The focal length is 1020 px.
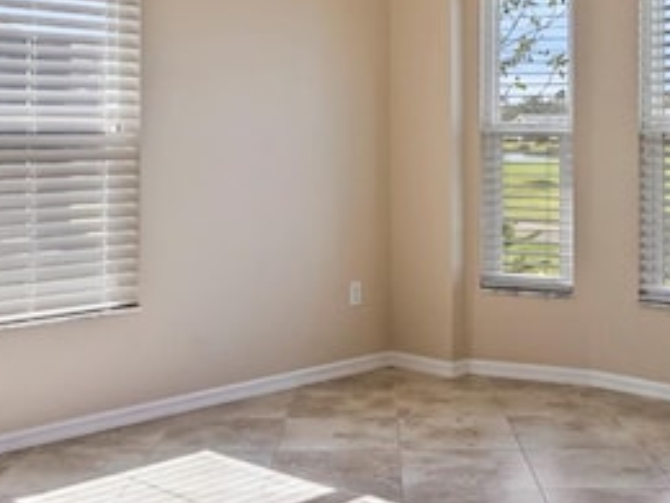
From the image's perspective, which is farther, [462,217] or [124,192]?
[462,217]

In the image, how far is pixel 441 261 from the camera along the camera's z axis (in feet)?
17.4

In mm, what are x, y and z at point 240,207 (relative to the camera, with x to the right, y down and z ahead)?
(-436, -212, 4838)

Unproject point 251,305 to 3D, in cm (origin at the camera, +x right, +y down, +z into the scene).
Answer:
(-39, 25, 494)

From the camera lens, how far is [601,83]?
4.81 meters

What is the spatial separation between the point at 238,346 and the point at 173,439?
70cm

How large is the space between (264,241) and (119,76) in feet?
3.53

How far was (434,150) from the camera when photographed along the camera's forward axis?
17.2 feet

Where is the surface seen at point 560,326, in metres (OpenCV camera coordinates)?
(1.13, 0.37, 5.09)

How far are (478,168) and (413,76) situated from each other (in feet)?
1.96

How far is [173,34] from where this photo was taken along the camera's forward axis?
4.51 meters

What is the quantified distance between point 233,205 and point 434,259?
1147 mm

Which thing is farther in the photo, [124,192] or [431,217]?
[431,217]

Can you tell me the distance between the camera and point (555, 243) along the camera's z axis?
5094 millimetres

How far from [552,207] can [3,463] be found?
2736 mm

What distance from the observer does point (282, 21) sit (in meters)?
4.90

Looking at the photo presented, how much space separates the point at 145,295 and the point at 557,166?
2080mm

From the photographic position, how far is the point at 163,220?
15.0 ft

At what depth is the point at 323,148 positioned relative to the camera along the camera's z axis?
16.9 ft

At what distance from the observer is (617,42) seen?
15.5 feet

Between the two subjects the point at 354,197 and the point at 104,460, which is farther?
the point at 354,197
